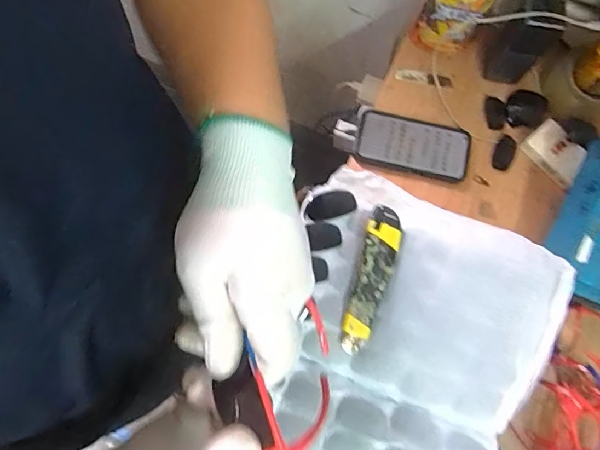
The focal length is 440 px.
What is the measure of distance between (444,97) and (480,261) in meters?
0.308

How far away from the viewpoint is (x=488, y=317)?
1.537ft

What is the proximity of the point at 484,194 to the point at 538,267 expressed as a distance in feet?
0.655

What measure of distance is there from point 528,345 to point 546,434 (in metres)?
0.197

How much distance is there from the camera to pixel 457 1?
565 mm

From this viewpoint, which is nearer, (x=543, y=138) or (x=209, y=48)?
(x=209, y=48)

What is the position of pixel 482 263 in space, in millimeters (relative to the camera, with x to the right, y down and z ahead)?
(198, 41, 478)

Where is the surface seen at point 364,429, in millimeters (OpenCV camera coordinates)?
(67, 212, 456)

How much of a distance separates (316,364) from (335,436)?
75 mm

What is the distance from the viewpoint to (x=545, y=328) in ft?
1.488

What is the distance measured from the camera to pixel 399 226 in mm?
489

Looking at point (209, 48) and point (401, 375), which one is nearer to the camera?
point (209, 48)

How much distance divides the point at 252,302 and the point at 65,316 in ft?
0.379

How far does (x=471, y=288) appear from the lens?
0.478 metres

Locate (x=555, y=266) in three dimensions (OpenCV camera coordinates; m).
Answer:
(0.262, 0.042, 0.451)

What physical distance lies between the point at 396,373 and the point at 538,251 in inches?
7.75

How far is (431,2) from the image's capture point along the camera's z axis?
58.6 centimetres

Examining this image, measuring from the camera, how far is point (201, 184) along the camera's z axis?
0.244 metres

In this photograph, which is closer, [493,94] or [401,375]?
[401,375]

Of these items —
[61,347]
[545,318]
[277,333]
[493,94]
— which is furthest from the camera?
[493,94]

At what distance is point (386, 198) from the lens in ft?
1.668

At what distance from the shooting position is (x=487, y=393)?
1.506 feet

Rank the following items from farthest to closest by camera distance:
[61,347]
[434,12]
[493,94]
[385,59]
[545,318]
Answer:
[385,59]
[493,94]
[434,12]
[545,318]
[61,347]
